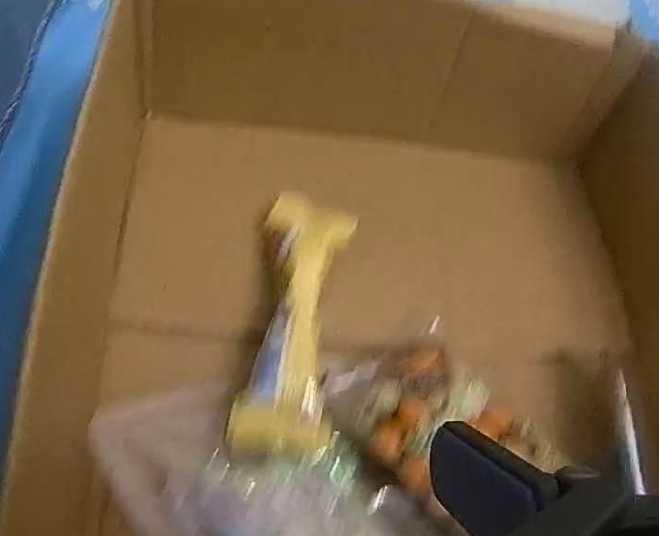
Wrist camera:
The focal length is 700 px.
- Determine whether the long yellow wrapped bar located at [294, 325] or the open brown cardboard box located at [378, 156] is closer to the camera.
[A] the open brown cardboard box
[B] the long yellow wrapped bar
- B
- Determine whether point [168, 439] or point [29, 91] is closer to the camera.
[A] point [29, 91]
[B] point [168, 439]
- B
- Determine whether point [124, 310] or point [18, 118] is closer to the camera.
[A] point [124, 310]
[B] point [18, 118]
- A
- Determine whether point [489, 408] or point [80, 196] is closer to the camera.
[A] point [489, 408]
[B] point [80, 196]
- B
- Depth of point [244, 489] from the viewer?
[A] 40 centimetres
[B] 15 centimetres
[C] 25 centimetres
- C
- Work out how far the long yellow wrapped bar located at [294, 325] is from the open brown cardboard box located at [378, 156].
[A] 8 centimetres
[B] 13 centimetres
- B
